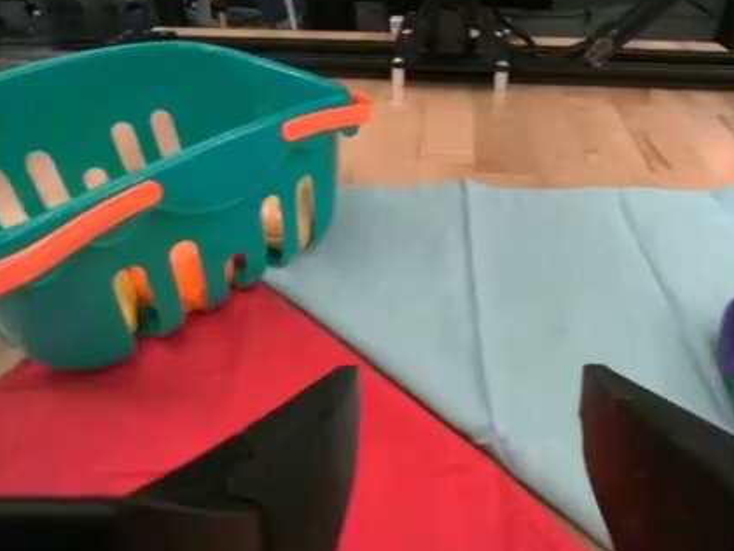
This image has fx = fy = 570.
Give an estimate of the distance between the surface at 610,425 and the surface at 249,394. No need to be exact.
Around 20 cm
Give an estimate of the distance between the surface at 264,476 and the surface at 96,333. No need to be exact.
Around 22 cm
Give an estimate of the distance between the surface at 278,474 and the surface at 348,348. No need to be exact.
Around 22 cm
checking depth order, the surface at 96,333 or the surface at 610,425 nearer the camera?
The surface at 610,425
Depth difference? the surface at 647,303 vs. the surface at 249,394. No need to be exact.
Around 4 cm
